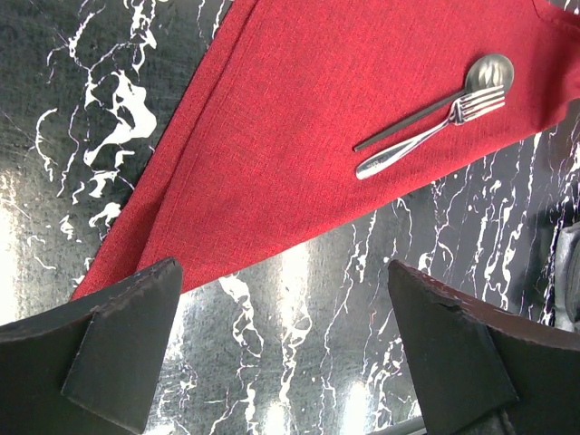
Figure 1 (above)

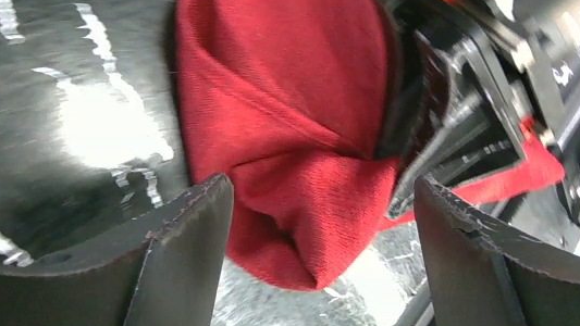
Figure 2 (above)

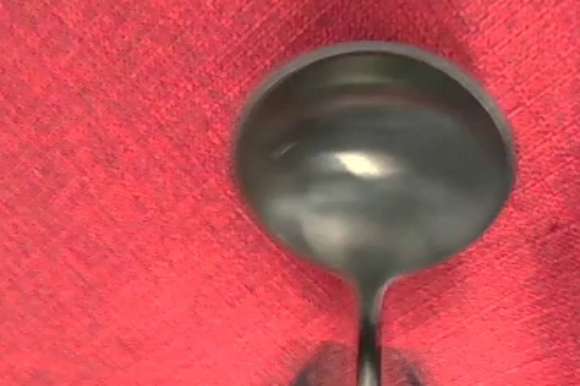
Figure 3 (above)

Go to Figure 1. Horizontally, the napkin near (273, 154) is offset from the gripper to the left.
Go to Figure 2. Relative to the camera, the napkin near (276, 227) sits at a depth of 19 cm.
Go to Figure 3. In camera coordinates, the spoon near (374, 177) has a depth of 12 cm.
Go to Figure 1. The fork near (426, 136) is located 24 cm from the end effector's fingertips.
